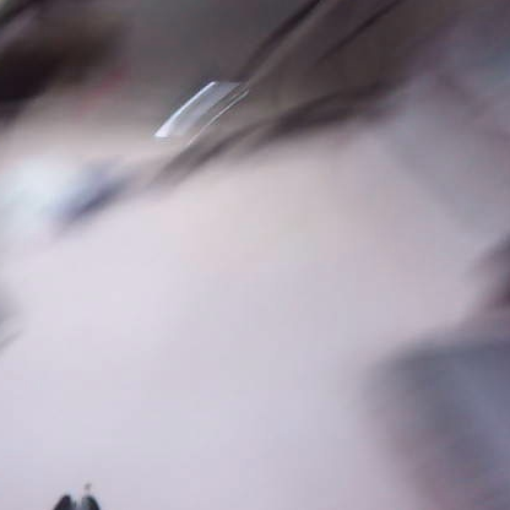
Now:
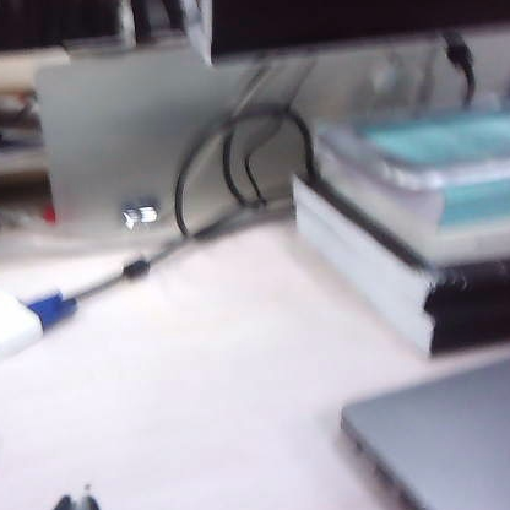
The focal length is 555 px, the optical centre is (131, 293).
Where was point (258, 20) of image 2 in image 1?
out of view
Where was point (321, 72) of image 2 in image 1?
out of view
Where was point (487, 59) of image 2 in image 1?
out of view
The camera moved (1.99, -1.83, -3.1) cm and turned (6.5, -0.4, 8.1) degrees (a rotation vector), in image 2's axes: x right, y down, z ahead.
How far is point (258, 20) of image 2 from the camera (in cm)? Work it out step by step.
Same point in image 1: out of view, so can't triangulate
Estimated depth ~ 33.7 cm
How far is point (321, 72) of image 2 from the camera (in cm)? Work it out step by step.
Same point in image 1: out of view, so can't triangulate
Estimated depth ~ 50.0 cm
